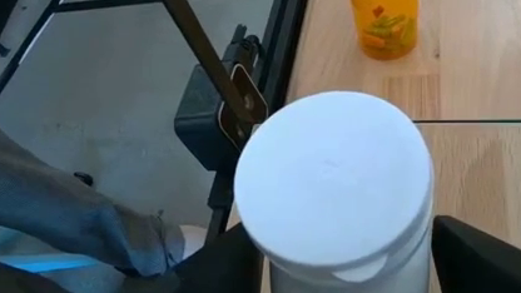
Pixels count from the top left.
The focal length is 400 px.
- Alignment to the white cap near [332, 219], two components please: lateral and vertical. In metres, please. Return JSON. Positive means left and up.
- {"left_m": 0.008, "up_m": 0.021}
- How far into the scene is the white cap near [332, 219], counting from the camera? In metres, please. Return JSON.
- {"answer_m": 0.071}
